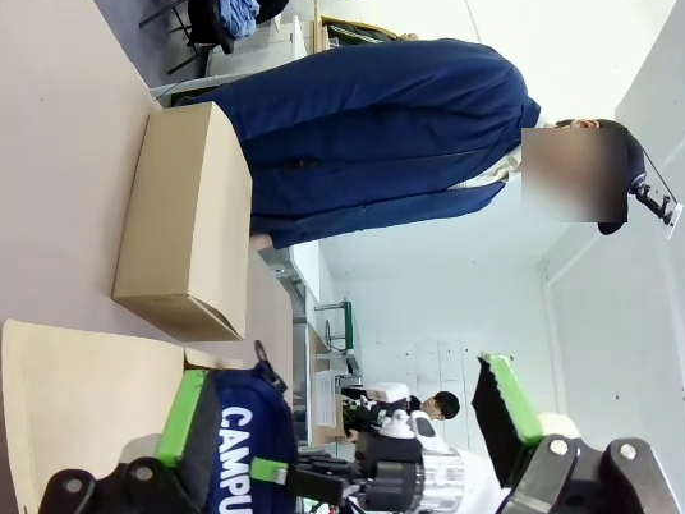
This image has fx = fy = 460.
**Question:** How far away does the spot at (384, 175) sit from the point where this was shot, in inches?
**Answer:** roughly 33.8 in

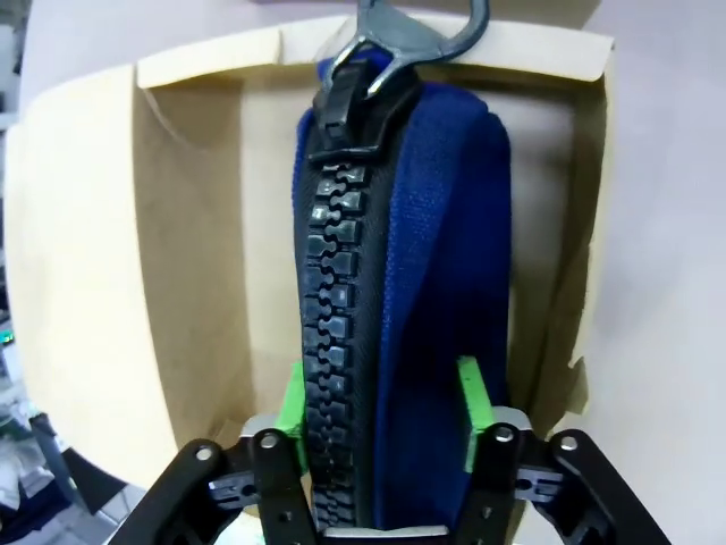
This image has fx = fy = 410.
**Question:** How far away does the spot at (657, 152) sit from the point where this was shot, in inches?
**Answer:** roughly 6.4 in

